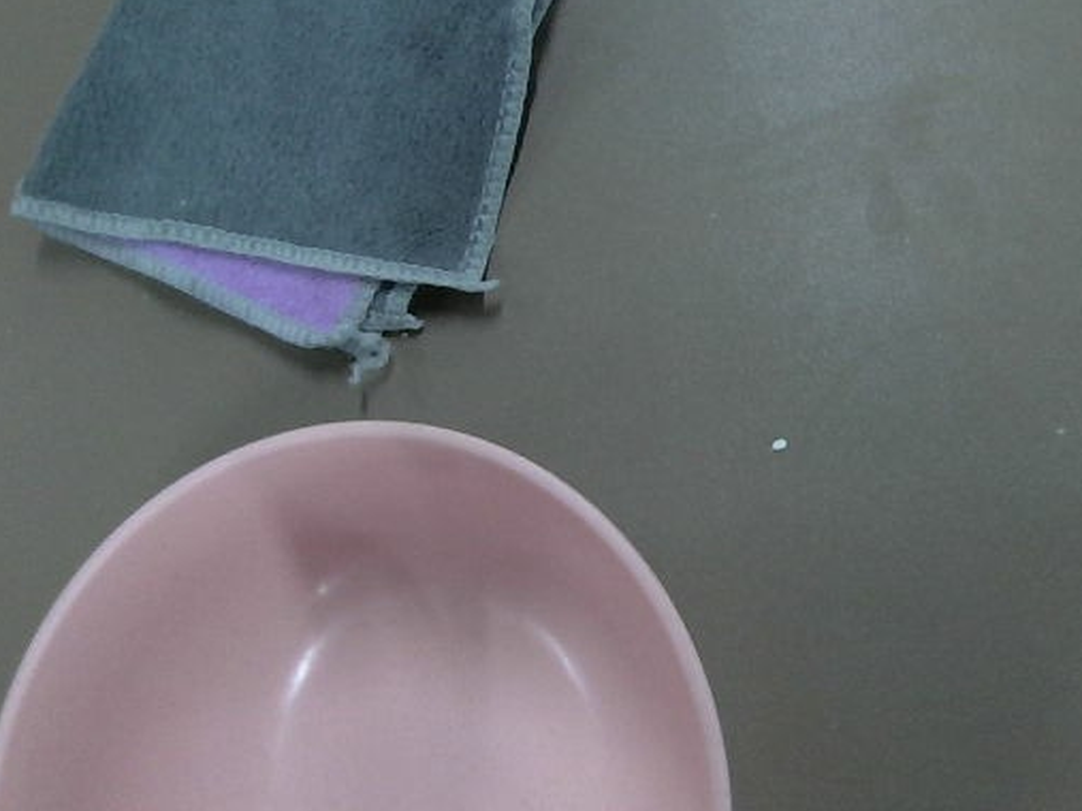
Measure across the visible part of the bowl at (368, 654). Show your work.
Real size ≈ 13.2 cm
Opposite edges: (28, 650), (692, 650)
Apparent size = 692 − 28 = 664 px
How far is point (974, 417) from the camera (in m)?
0.225
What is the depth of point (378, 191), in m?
0.254
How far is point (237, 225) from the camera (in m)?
0.257
